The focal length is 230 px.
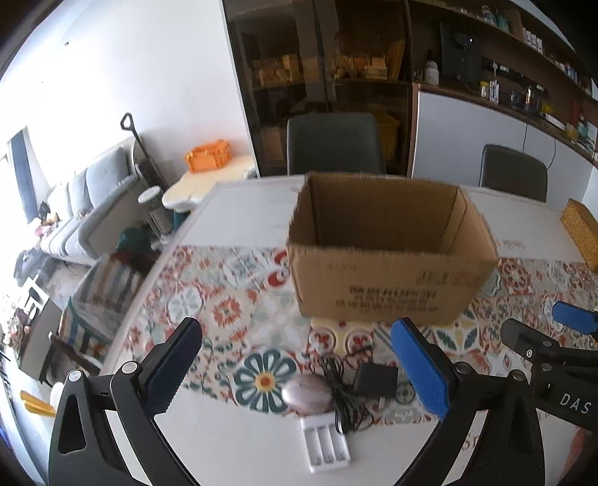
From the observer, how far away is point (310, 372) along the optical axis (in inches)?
10.62

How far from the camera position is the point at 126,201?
1.487 metres

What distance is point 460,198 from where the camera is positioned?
0.259 meters

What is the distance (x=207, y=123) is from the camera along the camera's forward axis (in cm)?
137.9

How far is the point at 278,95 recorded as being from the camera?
957 mm

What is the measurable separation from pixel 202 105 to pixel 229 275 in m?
1.501

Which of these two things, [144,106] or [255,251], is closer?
[255,251]

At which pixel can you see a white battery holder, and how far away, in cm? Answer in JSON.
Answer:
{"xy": [326, 445], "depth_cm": 19.5}

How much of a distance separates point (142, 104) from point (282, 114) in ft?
4.301

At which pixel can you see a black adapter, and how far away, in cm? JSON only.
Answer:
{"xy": [375, 379], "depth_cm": 22.6}

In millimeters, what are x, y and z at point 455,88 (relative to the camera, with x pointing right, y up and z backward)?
(840, 878, -750)

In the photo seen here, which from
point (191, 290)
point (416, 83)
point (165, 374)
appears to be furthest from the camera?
point (416, 83)

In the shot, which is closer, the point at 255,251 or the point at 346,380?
the point at 346,380

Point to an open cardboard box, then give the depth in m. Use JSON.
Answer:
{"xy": [389, 284], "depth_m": 0.228}

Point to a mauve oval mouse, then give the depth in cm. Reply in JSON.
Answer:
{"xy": [307, 388], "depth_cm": 22.9}

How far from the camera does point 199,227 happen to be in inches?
20.89

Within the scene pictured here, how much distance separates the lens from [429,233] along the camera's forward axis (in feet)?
1.086

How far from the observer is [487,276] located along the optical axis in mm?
184

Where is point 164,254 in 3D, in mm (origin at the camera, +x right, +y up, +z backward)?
(-311, 0, -477)

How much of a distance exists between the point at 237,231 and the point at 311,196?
225 millimetres

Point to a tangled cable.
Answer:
(345,404)

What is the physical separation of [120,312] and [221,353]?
323 millimetres
